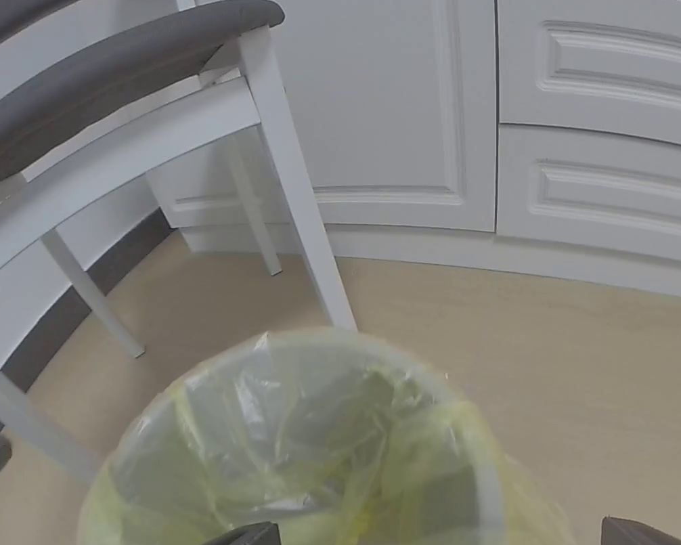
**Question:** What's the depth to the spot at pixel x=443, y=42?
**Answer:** ~41.7 cm.

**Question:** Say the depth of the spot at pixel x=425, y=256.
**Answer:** ~64.9 cm.

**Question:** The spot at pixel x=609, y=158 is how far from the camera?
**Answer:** ~38.6 cm.

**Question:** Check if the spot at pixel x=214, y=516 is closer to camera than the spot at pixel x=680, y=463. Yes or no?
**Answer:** Yes.

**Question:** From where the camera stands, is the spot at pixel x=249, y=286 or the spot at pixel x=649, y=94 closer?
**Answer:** The spot at pixel x=649, y=94.

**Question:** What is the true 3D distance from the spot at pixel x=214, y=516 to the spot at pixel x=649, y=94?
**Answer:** ~61.0 cm.

